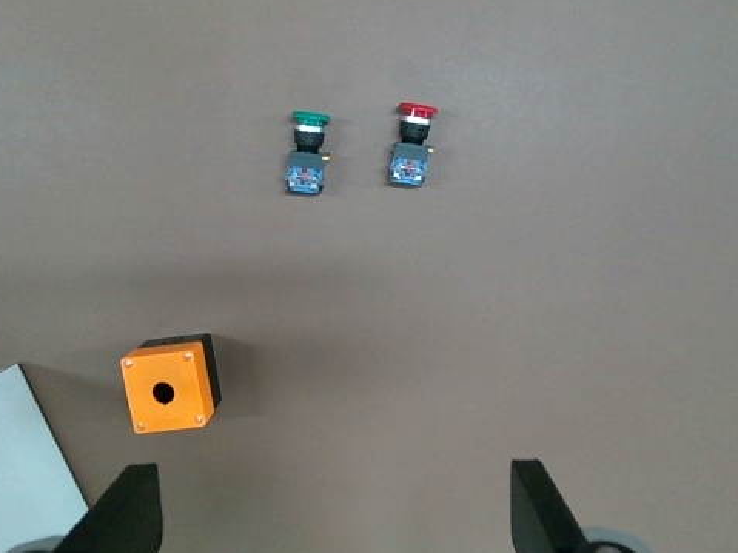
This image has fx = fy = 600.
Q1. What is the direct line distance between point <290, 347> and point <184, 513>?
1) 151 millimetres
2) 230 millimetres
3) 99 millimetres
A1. 2

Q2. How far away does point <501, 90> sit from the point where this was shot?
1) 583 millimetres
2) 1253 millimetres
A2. 1

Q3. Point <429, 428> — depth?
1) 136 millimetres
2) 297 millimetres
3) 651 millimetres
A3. 3

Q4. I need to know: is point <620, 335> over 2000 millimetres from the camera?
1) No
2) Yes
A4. 1

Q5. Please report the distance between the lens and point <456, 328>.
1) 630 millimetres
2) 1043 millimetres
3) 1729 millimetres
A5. 1

